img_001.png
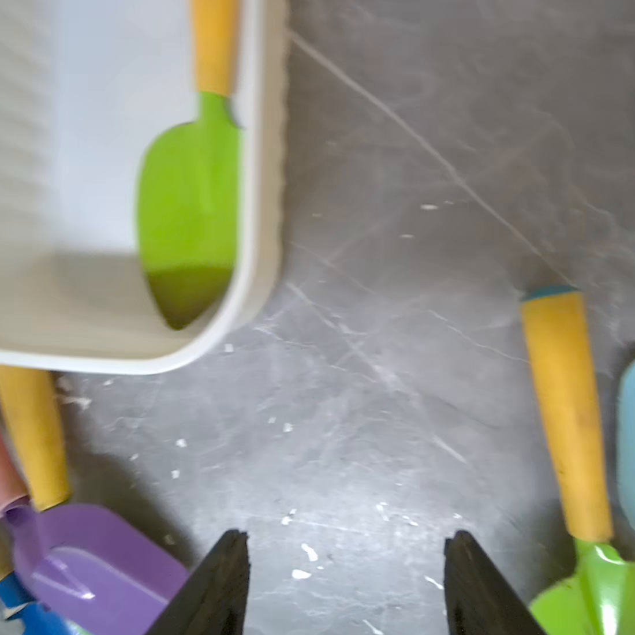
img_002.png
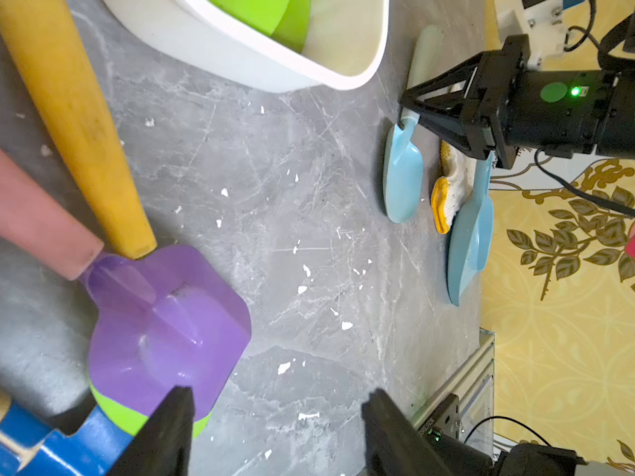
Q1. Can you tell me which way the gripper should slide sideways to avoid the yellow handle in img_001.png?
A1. left

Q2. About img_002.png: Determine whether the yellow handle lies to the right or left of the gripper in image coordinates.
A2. left

